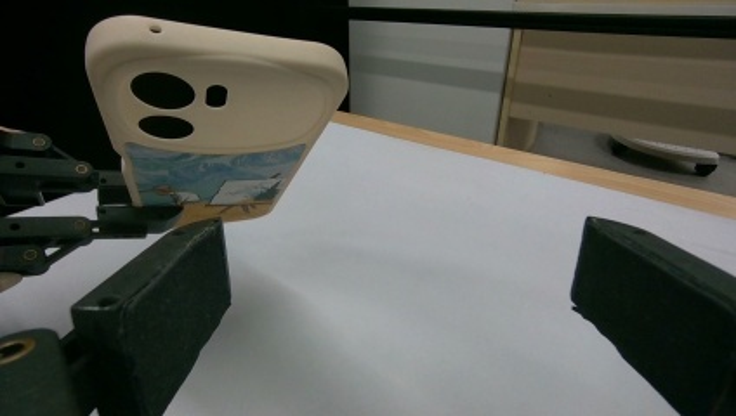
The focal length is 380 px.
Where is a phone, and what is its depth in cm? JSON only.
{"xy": [226, 149], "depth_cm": 16.1}
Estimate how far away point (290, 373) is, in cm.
21.9
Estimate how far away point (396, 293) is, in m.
0.272
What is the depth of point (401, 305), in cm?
26.3
